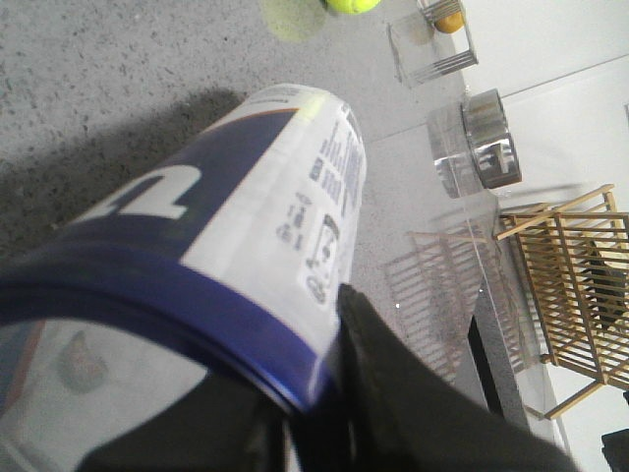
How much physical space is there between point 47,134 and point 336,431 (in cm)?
14.4

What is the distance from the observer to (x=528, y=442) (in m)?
0.06

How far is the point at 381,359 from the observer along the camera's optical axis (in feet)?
0.28

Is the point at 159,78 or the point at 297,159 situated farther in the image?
the point at 159,78

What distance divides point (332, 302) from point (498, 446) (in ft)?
0.17

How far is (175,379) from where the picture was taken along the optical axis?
0.444 feet

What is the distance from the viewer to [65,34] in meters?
0.18

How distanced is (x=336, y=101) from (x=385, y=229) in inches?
10.20

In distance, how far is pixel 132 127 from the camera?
0.20 m

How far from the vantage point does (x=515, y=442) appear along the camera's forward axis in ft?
0.20

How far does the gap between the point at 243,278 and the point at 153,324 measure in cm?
1.8

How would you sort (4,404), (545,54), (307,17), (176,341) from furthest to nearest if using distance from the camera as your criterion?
(545,54)
(307,17)
(4,404)
(176,341)

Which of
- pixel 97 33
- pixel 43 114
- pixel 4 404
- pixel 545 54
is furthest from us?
pixel 545 54

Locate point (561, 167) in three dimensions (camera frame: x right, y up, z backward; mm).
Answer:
(625, 118, -1232)

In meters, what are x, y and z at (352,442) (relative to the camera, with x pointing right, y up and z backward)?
(0.007, -0.041, -0.087)

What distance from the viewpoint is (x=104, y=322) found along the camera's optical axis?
7.7 centimetres

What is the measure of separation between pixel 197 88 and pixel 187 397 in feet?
0.67

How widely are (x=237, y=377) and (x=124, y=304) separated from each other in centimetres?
2.1

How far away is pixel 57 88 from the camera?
0.577 feet

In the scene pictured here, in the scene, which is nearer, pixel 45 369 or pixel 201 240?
pixel 201 240

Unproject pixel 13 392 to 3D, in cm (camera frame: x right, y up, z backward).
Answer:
(-8.1, -4.8, -13.0)

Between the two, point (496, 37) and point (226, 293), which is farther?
point (496, 37)

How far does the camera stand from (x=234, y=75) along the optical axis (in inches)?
11.19
